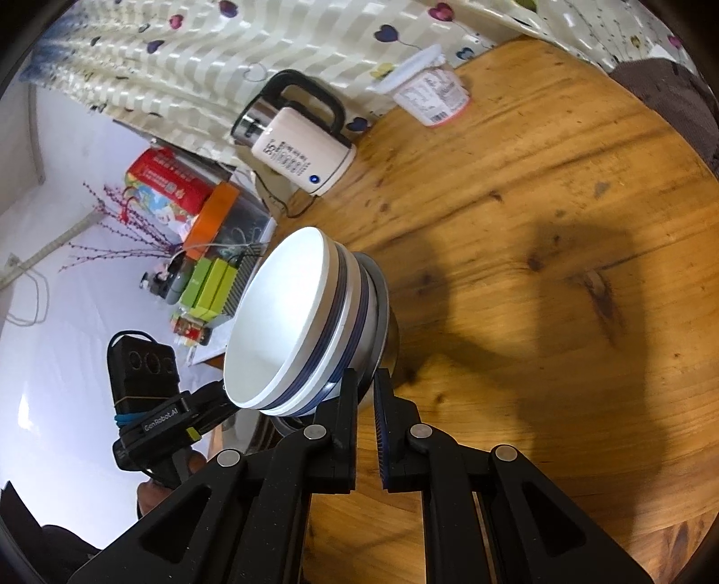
* **straight-line distance the surface at 262,349 to the metal bowl located at 382,314:** 4 inches
* **point-to-point distance the white banded bowls located at 287,314–the surface at 150,232:** 44 inches
* **the surface at 362,197 / the surface at 384,307 distance:** 11 inches
* **depth difference (the white banded bowls located at 287,314 farther than the metal bowl located at 382,314):** 2 inches
* **nearest pick (the surface at 384,307, the surface at 261,349):** the surface at 384,307
* **3D dist the surface at 450,442 to the surface at 260,289:** 7 inches
